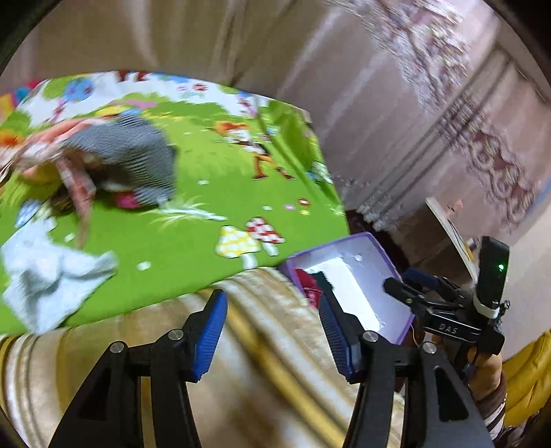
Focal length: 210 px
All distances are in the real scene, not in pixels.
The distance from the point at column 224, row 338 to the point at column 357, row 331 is 10.4 centimetres.
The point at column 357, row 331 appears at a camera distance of 7.9 centimetres.
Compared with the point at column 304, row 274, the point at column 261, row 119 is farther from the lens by 18.1 centimetres.
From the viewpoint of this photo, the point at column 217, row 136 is 44.8 centimetres away.
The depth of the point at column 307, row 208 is 43.5 centimetres.
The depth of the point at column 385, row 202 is 162.6 centimetres.
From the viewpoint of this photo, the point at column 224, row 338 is 14.4 centimetres away.
